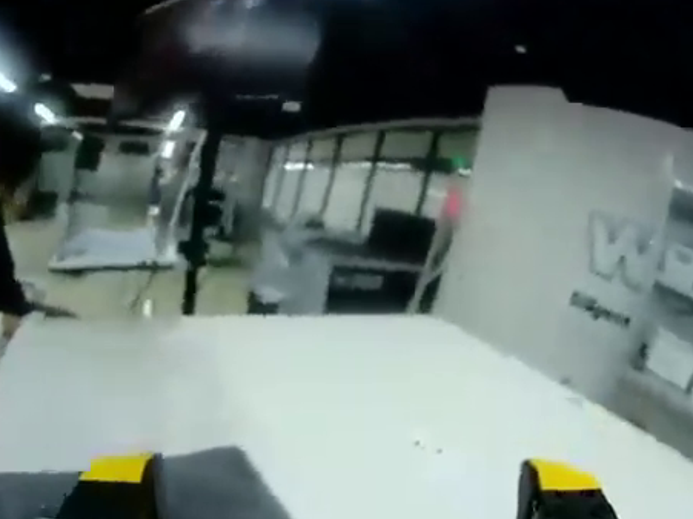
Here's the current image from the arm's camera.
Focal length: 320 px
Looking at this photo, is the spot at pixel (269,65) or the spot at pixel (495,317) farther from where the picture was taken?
the spot at pixel (495,317)
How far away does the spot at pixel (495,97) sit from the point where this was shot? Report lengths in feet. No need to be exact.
8 ft
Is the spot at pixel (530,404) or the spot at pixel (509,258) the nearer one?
the spot at pixel (530,404)
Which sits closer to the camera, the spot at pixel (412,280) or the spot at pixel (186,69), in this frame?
the spot at pixel (186,69)
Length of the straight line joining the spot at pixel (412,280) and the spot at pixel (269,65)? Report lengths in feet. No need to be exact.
8 ft
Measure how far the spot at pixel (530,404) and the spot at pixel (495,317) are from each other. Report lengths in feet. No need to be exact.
7 ft
